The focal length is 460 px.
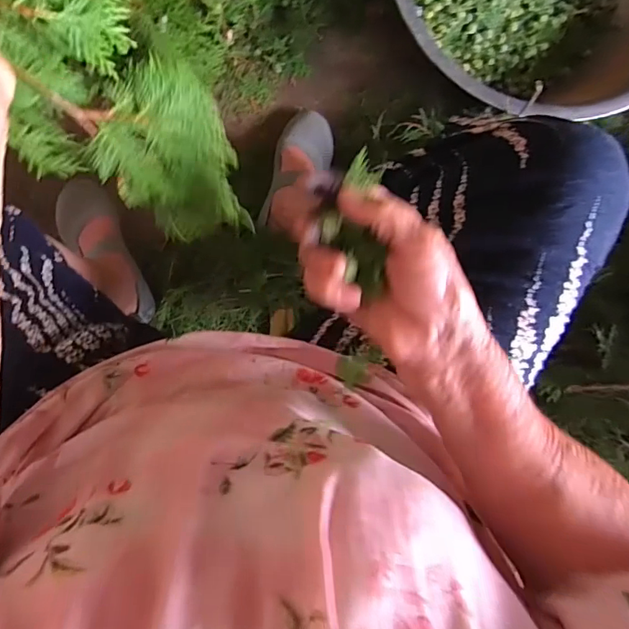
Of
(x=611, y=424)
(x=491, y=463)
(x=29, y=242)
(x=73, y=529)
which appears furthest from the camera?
(x=611, y=424)

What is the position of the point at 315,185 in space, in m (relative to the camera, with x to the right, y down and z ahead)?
(-0.002, -0.083, 0.286)

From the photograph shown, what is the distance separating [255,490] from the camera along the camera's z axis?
0.837 ft

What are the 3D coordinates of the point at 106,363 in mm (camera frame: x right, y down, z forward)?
(-168, 37, 359)

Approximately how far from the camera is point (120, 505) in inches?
9.41

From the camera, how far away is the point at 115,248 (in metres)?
0.621

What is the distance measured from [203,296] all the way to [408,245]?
0.439 metres

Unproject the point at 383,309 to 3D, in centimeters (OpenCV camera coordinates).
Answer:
(3.8, -0.6, 29.1)

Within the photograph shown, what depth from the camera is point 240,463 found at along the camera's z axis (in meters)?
0.261

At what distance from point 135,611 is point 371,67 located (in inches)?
28.37

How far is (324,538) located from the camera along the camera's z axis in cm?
22.0

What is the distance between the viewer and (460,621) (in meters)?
0.224

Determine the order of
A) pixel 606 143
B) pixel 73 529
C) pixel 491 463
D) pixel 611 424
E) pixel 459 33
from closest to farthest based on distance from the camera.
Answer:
pixel 73 529 → pixel 491 463 → pixel 606 143 → pixel 611 424 → pixel 459 33

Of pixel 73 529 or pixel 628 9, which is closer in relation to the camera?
pixel 73 529

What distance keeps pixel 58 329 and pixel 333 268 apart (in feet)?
0.875

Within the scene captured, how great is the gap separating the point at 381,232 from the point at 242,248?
1.259 feet

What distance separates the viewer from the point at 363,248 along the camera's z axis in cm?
28.8

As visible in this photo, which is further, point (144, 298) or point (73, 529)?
point (144, 298)

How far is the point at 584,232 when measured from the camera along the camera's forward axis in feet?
1.182

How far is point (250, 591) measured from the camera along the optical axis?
21.0cm

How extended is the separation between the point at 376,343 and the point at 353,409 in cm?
8.0

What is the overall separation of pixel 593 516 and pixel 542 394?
325 mm
